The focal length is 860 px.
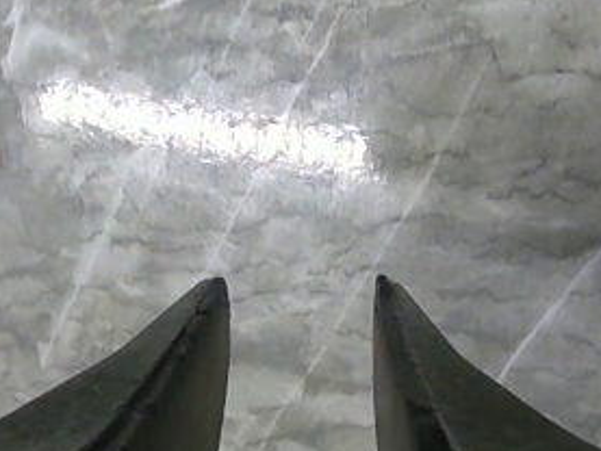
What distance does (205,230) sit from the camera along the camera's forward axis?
212mm

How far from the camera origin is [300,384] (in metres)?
0.219

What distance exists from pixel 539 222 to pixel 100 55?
109mm

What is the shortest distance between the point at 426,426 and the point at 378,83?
0.367ft

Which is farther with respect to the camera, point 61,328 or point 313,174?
point 61,328

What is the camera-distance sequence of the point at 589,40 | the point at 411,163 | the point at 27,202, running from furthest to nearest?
the point at 27,202
the point at 411,163
the point at 589,40

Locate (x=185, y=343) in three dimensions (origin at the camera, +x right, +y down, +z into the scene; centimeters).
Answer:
(-1.5, 1.6, 11.5)

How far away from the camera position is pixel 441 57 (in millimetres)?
178

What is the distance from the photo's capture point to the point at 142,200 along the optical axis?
21.5 cm

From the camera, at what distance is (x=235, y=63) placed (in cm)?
19.4

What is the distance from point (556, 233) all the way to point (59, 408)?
123 millimetres

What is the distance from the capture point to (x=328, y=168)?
0.195 meters

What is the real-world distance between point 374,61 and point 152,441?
11.1 centimetres

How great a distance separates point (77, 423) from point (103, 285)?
0.144 meters

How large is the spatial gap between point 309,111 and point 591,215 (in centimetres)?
6.5

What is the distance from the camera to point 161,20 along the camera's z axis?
196 millimetres

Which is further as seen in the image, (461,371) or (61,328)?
(61,328)

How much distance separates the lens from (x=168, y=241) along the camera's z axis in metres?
0.217

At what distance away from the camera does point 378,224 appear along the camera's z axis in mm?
196

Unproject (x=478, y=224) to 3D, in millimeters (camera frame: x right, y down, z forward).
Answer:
(39, 0, 188)

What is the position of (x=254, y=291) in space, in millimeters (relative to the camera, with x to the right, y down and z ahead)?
(-11, 16, 213)

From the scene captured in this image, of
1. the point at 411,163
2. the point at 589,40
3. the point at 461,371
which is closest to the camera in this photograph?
the point at 461,371
